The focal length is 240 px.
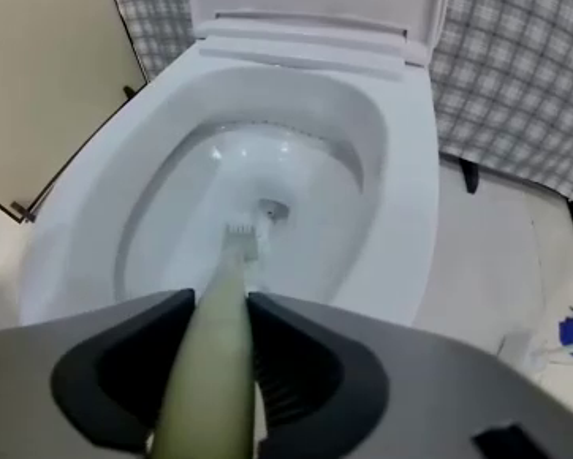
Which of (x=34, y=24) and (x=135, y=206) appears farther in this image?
(x=34, y=24)

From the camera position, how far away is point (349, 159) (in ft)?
1.139

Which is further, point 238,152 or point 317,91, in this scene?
point 238,152

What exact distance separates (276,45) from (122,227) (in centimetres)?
31.8

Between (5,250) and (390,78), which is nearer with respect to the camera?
(390,78)

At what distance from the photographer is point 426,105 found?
245mm

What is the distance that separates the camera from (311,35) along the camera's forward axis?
0.874ft

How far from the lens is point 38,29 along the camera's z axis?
316 millimetres

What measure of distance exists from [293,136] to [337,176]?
100mm

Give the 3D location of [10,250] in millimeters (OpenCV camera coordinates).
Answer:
(-909, 142, 487)

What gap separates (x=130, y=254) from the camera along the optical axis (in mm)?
270

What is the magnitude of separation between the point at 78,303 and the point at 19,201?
852 mm

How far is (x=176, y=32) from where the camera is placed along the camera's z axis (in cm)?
59.2

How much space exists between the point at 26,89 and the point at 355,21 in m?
0.957

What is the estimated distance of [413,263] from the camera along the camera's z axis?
161 millimetres

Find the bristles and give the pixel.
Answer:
[242, 236]

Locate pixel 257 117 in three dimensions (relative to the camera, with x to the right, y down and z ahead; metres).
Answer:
(-0.043, -0.184, 0.366)

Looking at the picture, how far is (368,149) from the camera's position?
0.269 metres

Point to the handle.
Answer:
(206, 407)
